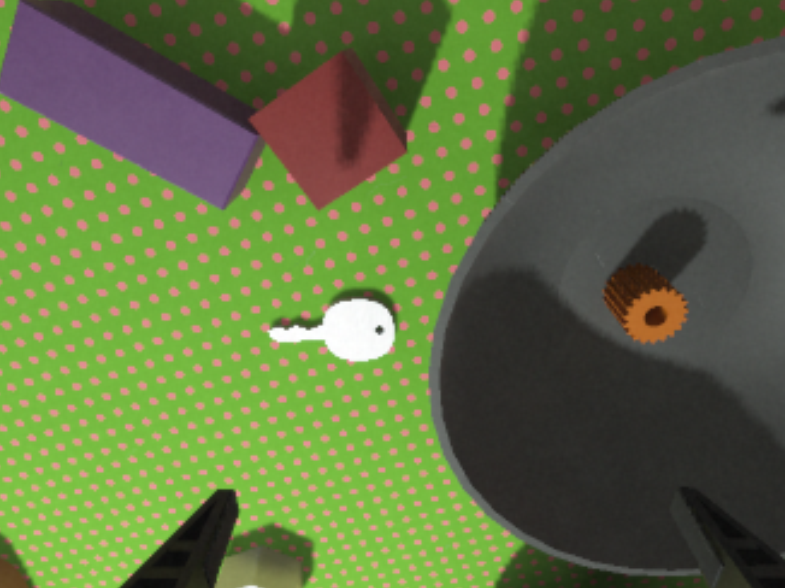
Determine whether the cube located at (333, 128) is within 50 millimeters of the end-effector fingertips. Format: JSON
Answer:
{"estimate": false}
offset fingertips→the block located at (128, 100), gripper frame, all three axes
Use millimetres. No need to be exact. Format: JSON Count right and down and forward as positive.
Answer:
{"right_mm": -87, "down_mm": -77, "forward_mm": 66}
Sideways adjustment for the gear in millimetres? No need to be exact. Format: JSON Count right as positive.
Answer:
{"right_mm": 66}
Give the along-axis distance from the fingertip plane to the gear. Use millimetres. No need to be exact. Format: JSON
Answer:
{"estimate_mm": 68}
